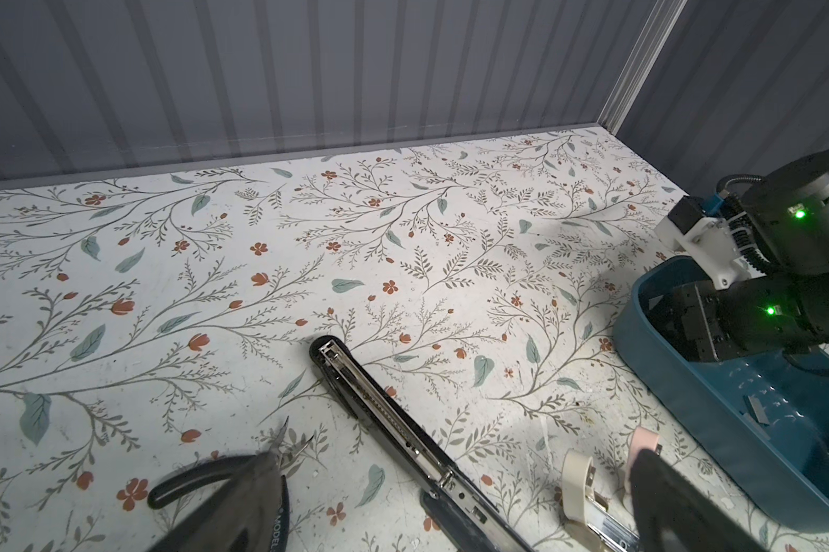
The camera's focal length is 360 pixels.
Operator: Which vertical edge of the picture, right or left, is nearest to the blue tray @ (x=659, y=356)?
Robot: Right
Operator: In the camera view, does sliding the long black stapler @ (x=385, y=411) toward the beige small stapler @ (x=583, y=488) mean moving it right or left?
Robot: Right
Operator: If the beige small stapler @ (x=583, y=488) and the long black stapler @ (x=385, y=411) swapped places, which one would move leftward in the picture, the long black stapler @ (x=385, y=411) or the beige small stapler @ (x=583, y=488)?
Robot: The beige small stapler
